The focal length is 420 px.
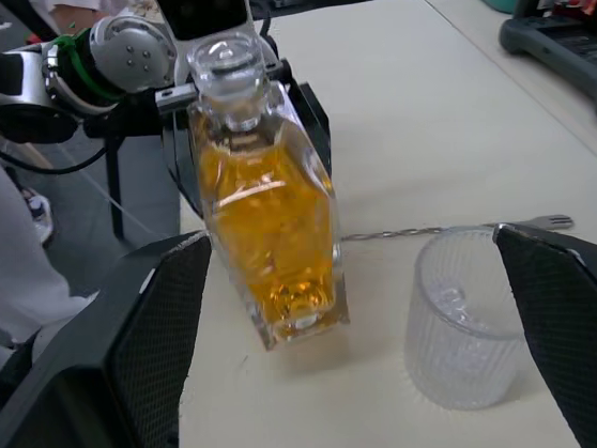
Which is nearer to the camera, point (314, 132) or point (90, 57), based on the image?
point (314, 132)

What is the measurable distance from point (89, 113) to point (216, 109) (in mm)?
250

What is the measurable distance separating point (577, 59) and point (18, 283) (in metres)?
1.10

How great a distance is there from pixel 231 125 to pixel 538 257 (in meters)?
0.12

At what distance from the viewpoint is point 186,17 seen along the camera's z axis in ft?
0.64

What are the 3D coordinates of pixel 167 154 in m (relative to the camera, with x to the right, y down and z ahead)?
(-0.066, -0.035, 0.215)

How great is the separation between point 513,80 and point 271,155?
0.44m

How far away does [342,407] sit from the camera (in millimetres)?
260

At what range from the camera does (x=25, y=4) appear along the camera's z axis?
3.128ft

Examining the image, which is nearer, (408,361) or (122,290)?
(122,290)

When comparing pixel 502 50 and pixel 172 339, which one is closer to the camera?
pixel 172 339

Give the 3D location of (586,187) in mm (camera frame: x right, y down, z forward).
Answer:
(255, -32, 358)

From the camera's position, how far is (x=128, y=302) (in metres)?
0.07

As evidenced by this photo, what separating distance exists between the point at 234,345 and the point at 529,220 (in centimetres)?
25.4

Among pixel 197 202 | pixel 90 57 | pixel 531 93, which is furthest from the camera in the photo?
pixel 531 93

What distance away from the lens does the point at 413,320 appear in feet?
0.75

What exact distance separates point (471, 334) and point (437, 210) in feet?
0.62

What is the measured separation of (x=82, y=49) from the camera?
315 mm

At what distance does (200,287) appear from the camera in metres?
0.09

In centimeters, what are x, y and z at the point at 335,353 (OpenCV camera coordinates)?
(2.5, 8.6, 28.3)

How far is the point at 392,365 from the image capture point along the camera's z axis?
0.900ft

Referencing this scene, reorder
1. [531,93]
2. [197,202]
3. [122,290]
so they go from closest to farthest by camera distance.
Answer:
1. [122,290]
2. [197,202]
3. [531,93]

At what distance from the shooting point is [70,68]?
32.4cm
